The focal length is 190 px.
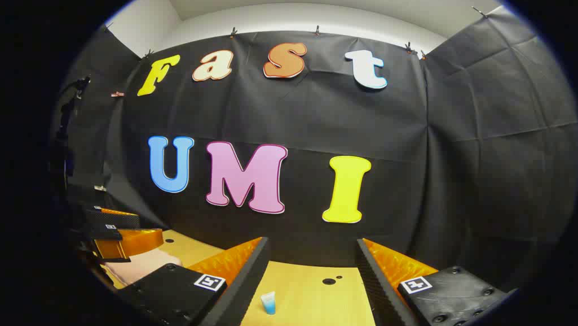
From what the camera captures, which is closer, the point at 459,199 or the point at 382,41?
the point at 459,199

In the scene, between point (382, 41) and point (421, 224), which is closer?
point (421, 224)

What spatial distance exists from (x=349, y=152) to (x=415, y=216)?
0.42 meters

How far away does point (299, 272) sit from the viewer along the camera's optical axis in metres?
0.66

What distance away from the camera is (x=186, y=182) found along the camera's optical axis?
763 mm

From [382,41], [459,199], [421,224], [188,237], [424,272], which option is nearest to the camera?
[424,272]

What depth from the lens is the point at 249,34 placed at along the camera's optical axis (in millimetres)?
767

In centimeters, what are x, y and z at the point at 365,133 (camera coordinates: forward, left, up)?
(63.0, -28.5, 12.6)

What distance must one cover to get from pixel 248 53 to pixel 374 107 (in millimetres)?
690

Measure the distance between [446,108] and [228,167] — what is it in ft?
3.15

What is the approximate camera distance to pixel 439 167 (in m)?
0.53

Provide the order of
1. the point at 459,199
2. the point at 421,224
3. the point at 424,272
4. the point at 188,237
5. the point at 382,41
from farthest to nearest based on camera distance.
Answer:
the point at 188,237 > the point at 382,41 > the point at 421,224 > the point at 459,199 > the point at 424,272

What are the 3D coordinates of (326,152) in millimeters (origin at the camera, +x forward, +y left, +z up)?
(652, -136, 42)

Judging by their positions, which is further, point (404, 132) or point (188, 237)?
point (188, 237)

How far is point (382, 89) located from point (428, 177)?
18.27 inches

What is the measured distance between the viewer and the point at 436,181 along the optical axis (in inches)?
20.79

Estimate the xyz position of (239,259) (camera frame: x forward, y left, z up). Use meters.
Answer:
(0.106, 0.037, -0.075)

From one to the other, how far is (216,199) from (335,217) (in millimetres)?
505

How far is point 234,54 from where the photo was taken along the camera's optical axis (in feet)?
2.50

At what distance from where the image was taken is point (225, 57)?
2.512 feet

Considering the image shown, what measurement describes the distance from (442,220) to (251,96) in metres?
0.97

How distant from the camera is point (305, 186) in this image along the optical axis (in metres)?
0.66

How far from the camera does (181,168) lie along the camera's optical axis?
0.76 meters
